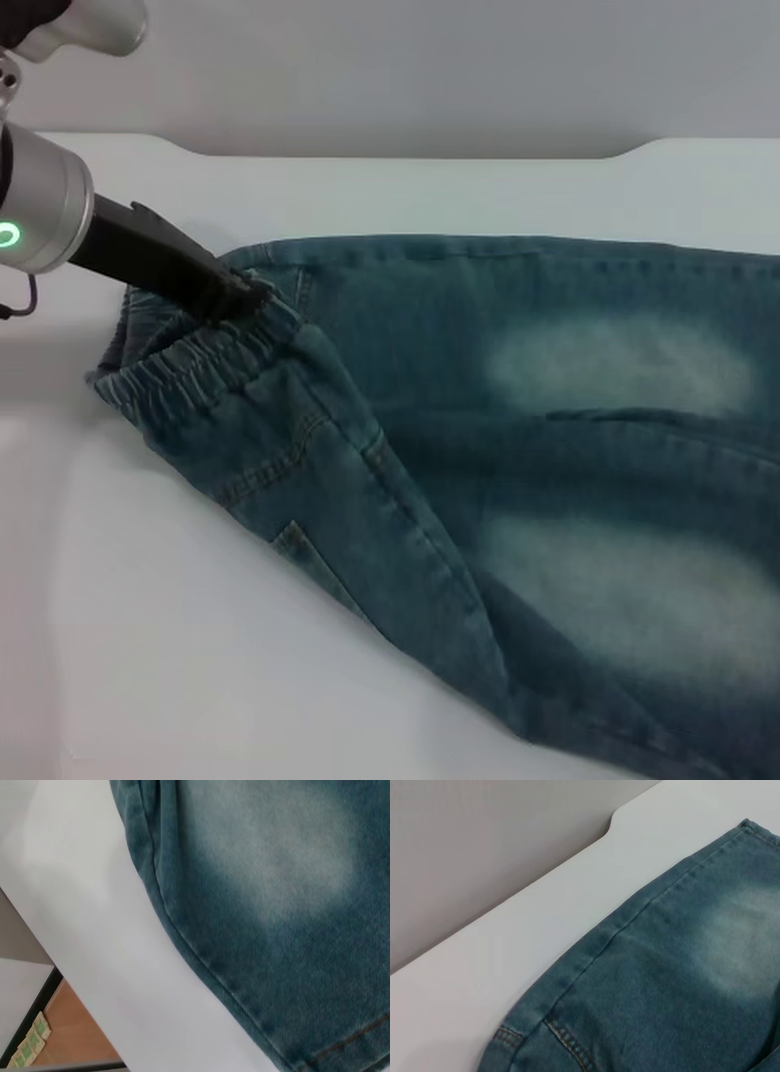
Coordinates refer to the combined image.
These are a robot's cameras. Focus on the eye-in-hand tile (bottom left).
is the faded denim leg at 275,901 nearer to camera compared to the wooden floor at 73,1035
yes

More than 0.09 meters between the camera and the spot at pixel 294,1061?
yes

Say whether the spot at pixel 211,845 sits closer to the lens than the spot at pixel 296,916 does.
no

